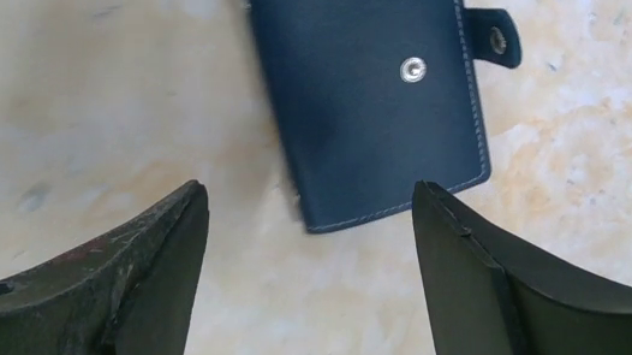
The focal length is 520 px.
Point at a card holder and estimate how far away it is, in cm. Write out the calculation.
Position in the image: (370, 37)
Opposite edges: (269, 98), (516, 31)
Apparent size = √((516 - 269)² + (98 - 31)²) = 256 px
True size ≈ 8.9 cm
Depth = focal length · true size / apparent size = 520 · 8.9 / 256 = 18.1 cm
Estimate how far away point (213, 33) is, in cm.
18.5
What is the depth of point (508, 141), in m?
0.24
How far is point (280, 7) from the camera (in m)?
0.17
